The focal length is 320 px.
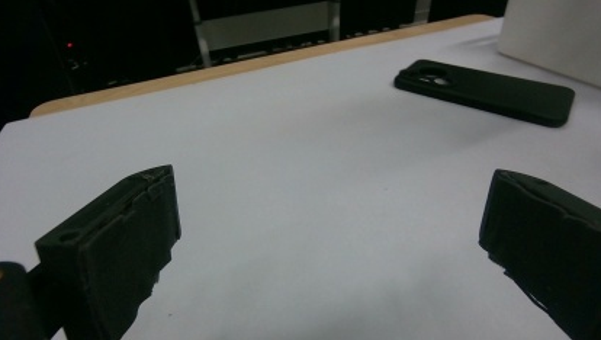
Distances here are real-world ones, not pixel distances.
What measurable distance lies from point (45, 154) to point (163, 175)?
282 millimetres

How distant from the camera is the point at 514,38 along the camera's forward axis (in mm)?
389

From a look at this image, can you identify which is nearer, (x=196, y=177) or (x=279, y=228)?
(x=279, y=228)

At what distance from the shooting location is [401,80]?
0.347 m

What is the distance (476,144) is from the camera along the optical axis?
0.871 feet

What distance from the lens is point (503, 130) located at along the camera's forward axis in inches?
11.03

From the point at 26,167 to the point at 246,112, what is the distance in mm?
197

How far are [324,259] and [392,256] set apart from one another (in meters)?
0.040

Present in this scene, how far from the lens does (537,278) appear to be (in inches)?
2.92

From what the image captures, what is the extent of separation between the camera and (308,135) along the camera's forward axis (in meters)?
0.288

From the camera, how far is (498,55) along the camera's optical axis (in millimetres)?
415

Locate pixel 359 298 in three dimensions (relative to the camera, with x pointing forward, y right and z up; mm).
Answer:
(166, 31, -68)

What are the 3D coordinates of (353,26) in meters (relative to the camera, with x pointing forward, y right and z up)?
(2.331, 0.393, 1.062)

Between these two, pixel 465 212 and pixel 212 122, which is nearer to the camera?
pixel 465 212

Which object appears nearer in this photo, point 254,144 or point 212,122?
point 254,144

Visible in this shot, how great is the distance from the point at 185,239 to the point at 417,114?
0.779 feet

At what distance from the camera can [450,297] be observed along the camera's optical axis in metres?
0.164
